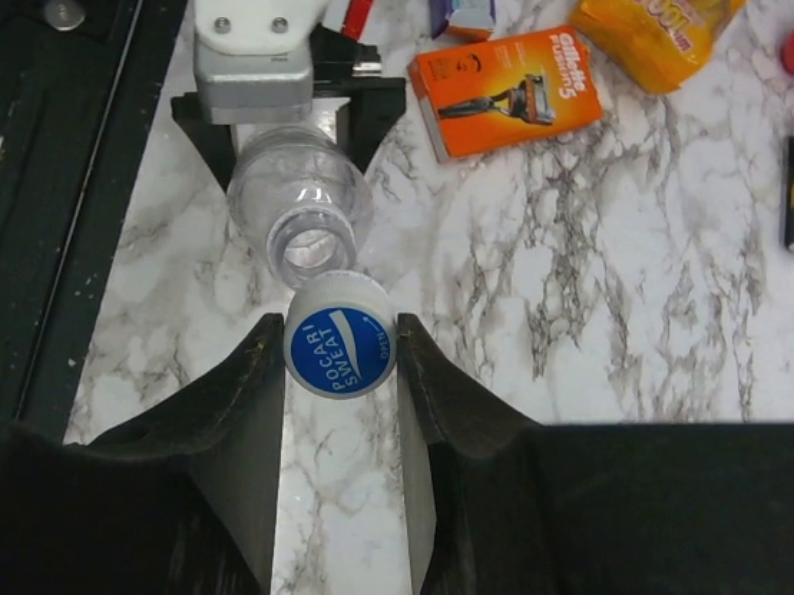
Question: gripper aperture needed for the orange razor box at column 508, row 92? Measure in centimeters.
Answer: Probably around 9.9 cm.

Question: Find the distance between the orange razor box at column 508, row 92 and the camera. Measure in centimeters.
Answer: The camera is 52.8 cm from the orange razor box at column 508, row 92.

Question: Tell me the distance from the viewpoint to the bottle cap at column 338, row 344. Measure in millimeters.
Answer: The depth is 131 mm.

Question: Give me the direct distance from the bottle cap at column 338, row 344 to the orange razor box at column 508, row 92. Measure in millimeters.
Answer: The distance is about 455 mm.

